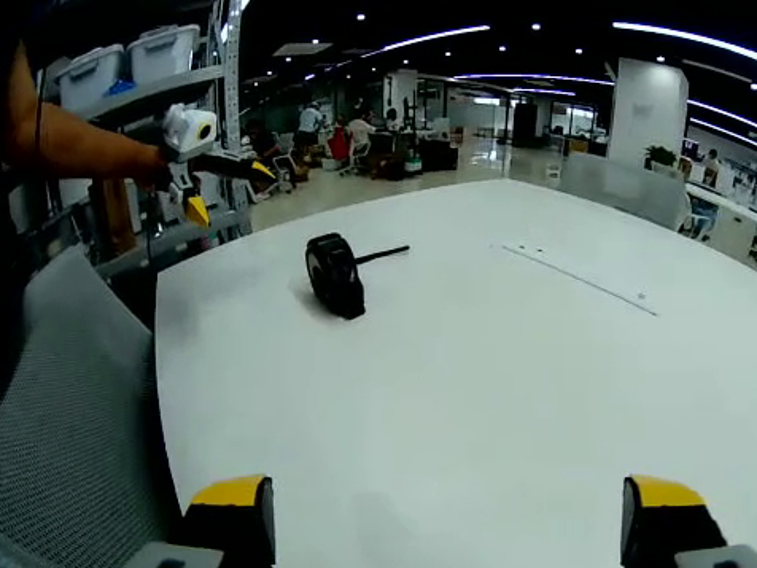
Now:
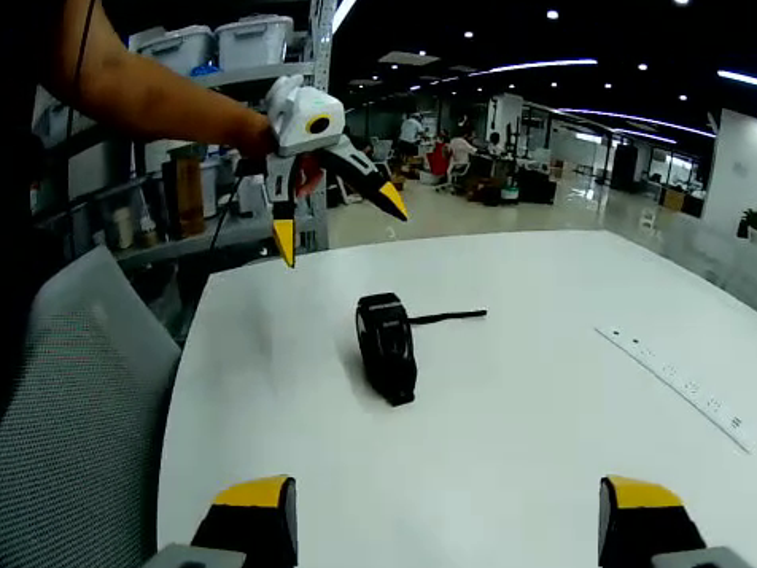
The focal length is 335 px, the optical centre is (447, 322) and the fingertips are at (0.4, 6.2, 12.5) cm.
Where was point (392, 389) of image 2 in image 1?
[345, 307]
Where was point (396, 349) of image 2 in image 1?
[346, 269]
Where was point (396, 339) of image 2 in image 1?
[344, 263]
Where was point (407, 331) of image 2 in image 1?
[352, 258]
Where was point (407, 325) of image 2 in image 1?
[350, 254]
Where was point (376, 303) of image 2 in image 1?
[322, 240]
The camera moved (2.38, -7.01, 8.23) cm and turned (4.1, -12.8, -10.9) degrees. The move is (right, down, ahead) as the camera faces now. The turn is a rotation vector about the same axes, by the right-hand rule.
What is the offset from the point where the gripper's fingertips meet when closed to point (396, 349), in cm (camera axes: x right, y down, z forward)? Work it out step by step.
In image 1: (346, 269)
Lens distortion: small
Corrected for the turn = (346, 269) rotated by (-4.1, 12.8, 10.9) degrees = (433, 284)
Parallax in y = 284 − 349 = -65 px
Pixels from centre = 284 − 322 = -38 px
Depth = (focal length × move down − pixels from centre × move ahead) ÷ parallax = (335 × (-7.01) − (-38) × 8.23) ÷ (-65) = (-2348.35 − (-312.74)) ÷ (-65) = -2035.61 ÷ (-65) = 31.3 cm
Right of the camera = (x − centre x) × depth ÷ focal length = (396 − 447) × 31.3 ÷ 335 = -4.8 cm
Down from the camera = (y − centre y) × depth ÷ focal length = (349 − 322) × 31.3 ÷ 335 = 2.5 cm
From the fingertips = (right, down, depth) − fingertips = (-4.8, 2.5, 31.3) − (0.4, 6.2, 12.5) = (-5.2, -3.7, 18.8) cm
Between the fingers? no
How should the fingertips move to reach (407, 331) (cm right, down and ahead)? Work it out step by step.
In image 1: (352, 258)
Lens distortion: too large to triangulate
Depth by eye ≈ 31.5 cm
Right of the camera = (x − centre x) × depth ÷ focal length = (407 − 447) × 31.5 ÷ 335 = -3.8 cm
Down from the camera = (y − centre y) × depth ÷ focal length = (331 − 322) × 31.5 ÷ 335 = 0.8 cm
From the fingertips = (right, down, depth) − fingertips = (-3.8, 0.8, 31.5) − (0.4, 6.2, 12.5) = (-4.2, -5.4, 19.0) cm
Between the fingers? no
